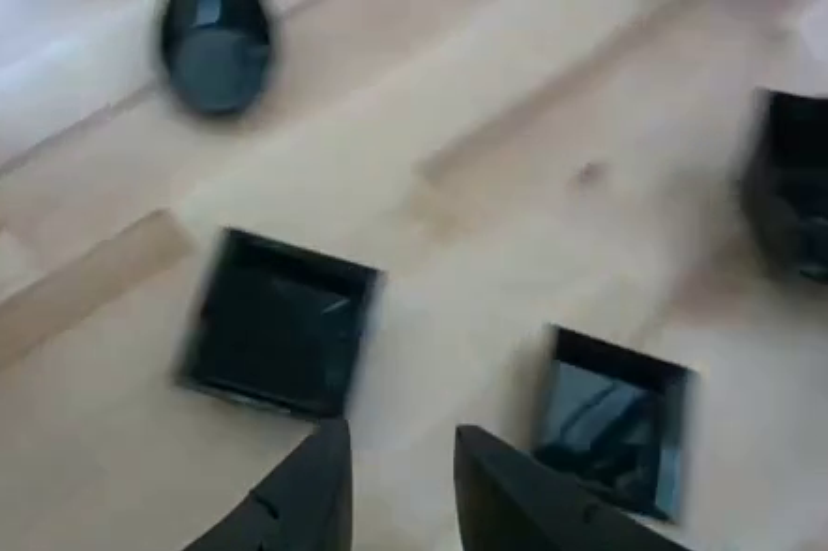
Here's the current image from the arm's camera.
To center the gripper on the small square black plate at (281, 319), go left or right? left
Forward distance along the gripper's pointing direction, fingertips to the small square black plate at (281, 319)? 4.7 in
